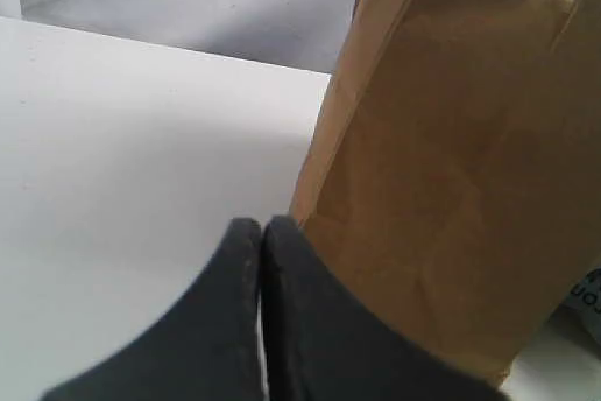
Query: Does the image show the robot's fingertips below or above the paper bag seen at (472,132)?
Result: below
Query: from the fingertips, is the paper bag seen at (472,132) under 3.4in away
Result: no
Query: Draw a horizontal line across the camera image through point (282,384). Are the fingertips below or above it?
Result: above
